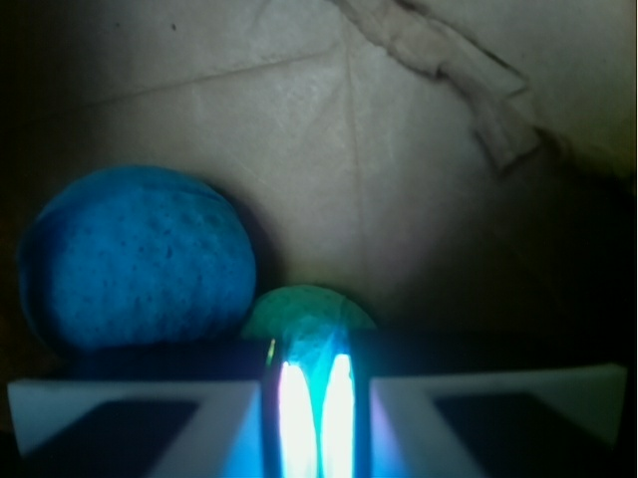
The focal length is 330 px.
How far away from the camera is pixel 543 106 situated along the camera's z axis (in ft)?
0.181

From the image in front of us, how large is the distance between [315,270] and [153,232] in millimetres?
33

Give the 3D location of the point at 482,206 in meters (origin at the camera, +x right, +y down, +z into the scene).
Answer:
(0.034, -0.007, 0.060)

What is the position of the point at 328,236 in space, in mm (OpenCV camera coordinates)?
(5, -2, 68)

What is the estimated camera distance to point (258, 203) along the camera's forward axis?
0.070 meters

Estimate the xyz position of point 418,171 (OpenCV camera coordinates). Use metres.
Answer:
(0.022, -0.014, 0.061)

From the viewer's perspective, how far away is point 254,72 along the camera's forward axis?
63 millimetres

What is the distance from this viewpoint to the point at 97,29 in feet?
0.214

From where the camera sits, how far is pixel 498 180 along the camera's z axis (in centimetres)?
5.9

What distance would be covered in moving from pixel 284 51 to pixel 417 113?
0.027 meters

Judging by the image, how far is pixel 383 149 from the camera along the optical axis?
6.2 cm

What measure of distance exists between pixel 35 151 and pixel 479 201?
0.339 feet

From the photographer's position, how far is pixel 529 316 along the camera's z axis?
64 mm

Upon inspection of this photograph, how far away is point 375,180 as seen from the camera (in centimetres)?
6.3

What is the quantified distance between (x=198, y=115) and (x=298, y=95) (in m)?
0.021

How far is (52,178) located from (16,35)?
0.118ft

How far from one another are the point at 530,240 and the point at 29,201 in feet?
0.389

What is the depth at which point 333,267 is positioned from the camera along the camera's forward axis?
7.0 cm
